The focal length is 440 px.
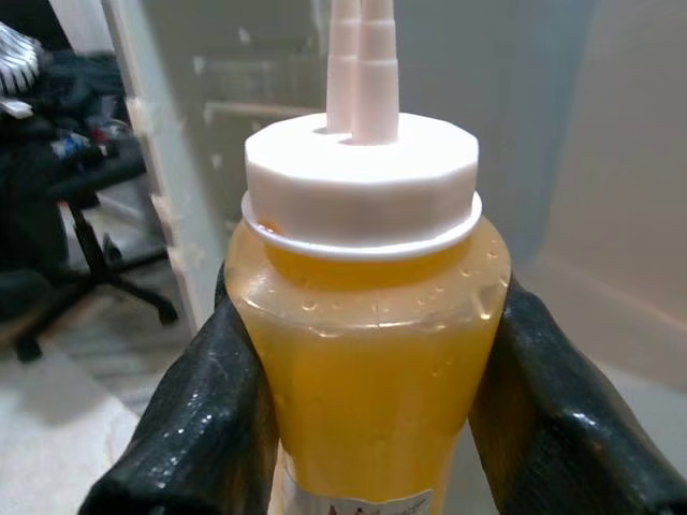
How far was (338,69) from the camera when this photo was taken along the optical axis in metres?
0.059

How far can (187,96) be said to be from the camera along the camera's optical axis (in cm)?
55.8

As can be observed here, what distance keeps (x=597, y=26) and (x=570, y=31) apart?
0.035 feet

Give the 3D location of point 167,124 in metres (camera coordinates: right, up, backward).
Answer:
(-0.219, 0.164, -0.549)

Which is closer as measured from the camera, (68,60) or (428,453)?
(428,453)

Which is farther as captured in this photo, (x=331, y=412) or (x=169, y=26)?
(x=169, y=26)

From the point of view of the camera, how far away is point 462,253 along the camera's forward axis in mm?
63

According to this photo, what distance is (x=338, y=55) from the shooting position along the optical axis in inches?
2.32

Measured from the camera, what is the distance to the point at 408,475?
0.072m

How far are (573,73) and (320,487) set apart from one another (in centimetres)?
19.2

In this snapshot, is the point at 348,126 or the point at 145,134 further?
the point at 145,134

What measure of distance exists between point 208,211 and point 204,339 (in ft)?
1.963

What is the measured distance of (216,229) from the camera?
647mm

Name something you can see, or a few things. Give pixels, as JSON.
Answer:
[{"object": "white nozzle cap", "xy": [361, 177]}]

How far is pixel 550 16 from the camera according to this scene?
0.184 meters

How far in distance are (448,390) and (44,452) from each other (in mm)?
1055

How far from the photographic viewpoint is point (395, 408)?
0.062m

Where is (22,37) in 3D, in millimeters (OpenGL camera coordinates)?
(-746, 511, -1020)
